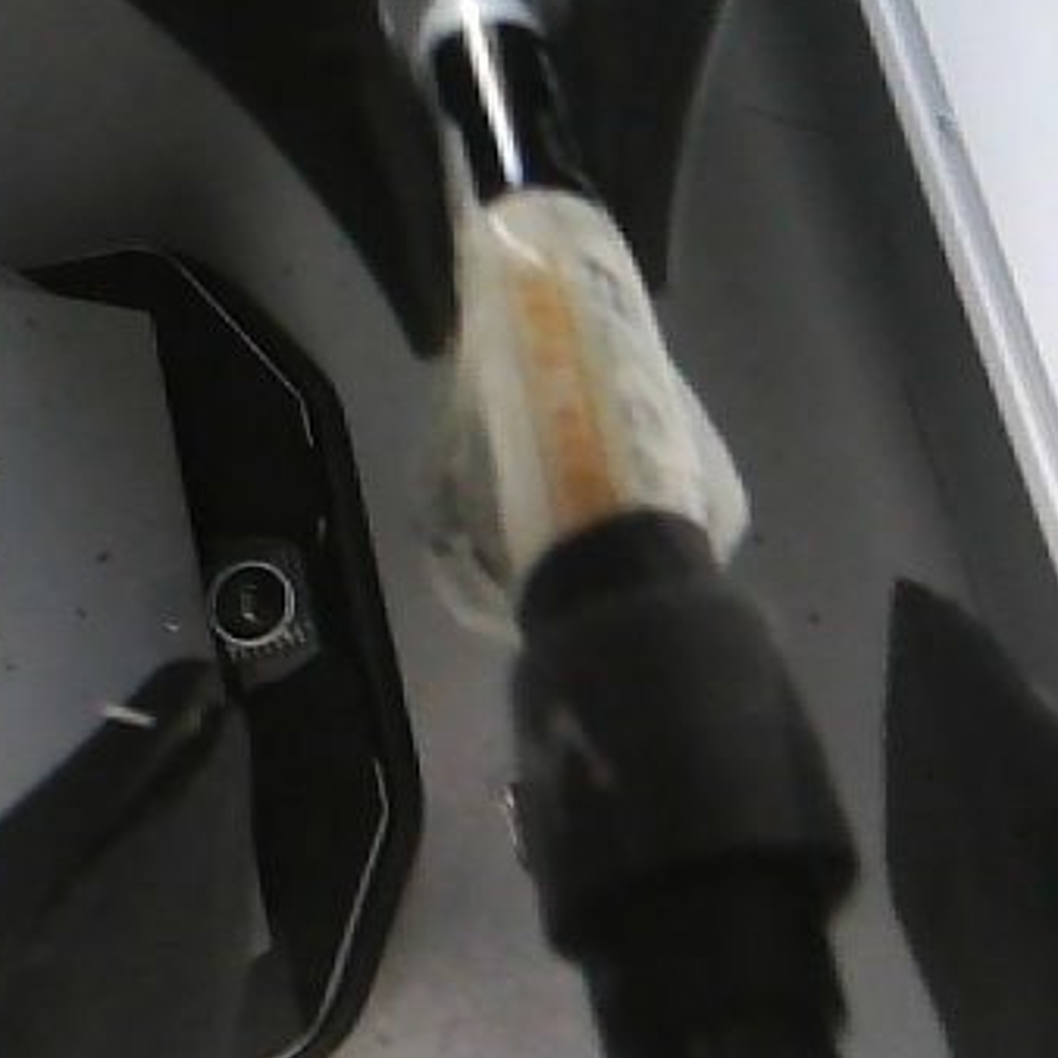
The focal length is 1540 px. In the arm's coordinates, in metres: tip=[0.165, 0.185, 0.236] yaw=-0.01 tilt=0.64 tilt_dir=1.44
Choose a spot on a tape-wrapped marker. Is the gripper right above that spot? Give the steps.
Tape-wrapped marker: at (558, 386)
Spot straight below the gripper: (587, 769)
Offset right in the picture ≈ -0.001 m
Offset up in the picture ≈ 0.030 m
Picture right, in the arm's axes = (cos(yaw), sin(yaw)) = (cos(-0.01), sin(-0.01)) = (1.000, -0.010)
Picture up, in the arm's axes = (-sin(yaw), cos(yaw)) = (0.010, 1.000)
Move = offset right · picture right + offset up · picture up = -0.001 · (1.000, -0.010) + 0.030 · (0.010, 1.000) = (-0.001, 0.030) m
Goal = tip + move = (0.165, 0.185) + (-0.001, 0.030) = (0.164, 0.215) m
Length of the move = √((-0.001)² + 0.030²) = 0.030 m
Lined up (within 0.02 m)? 0.030 ≥ 0.02, so no
